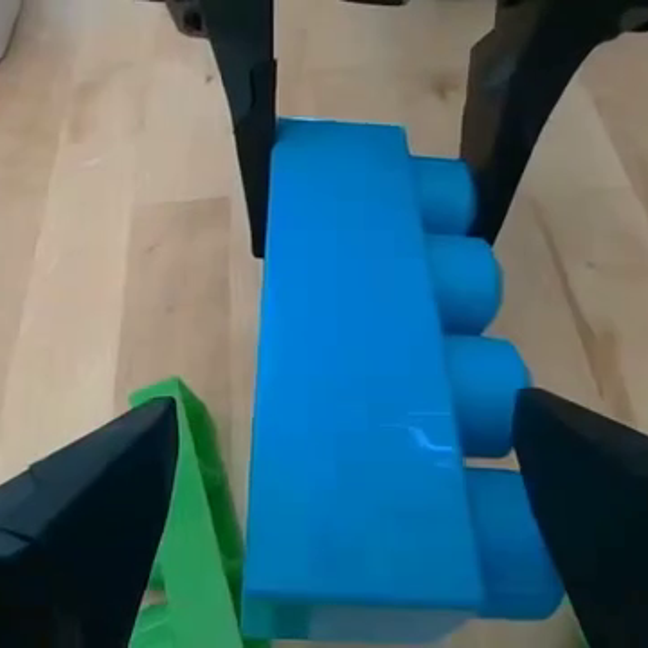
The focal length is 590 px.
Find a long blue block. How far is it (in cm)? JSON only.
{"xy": [389, 557], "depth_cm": 8.1}
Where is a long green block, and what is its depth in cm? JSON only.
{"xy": [189, 620], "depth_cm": 16.0}
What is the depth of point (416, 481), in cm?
8.7
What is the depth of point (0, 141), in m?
0.317
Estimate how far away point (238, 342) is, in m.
0.239
